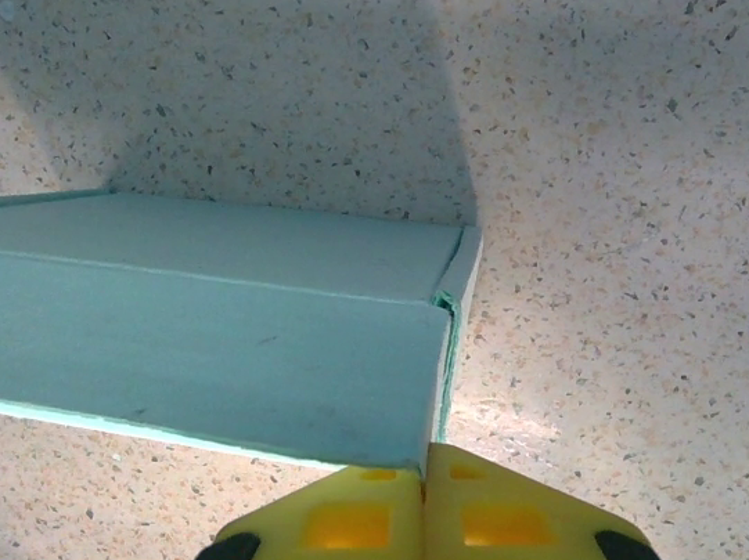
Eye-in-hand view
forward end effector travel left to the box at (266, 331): 18 mm
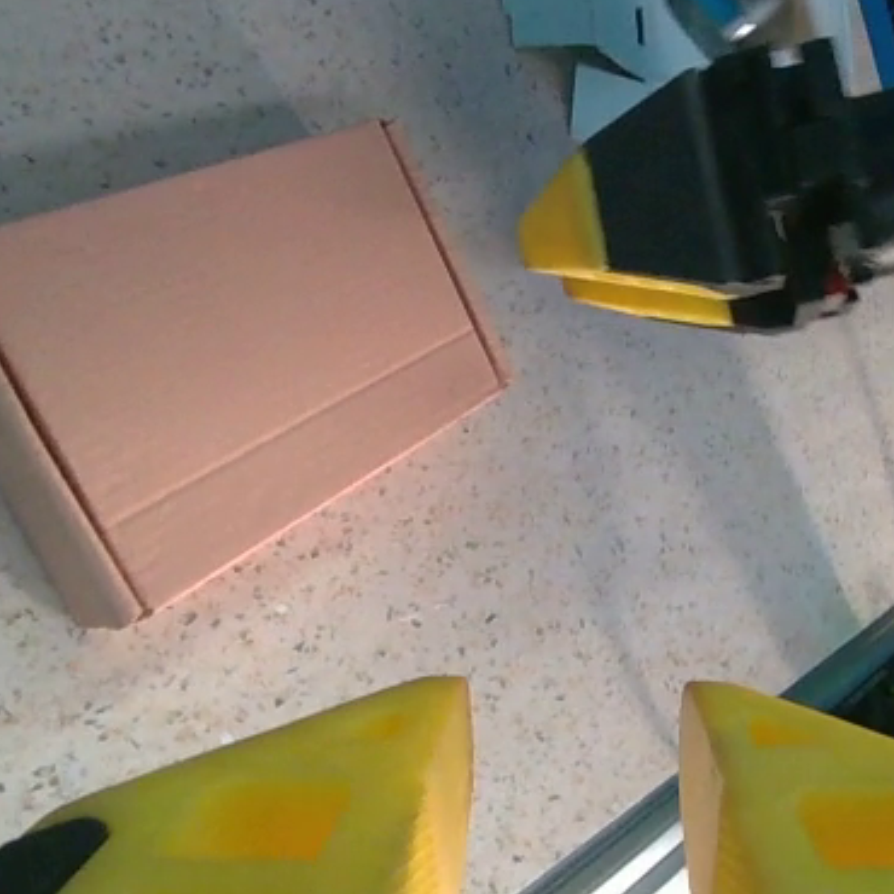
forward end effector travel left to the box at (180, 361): 158 mm
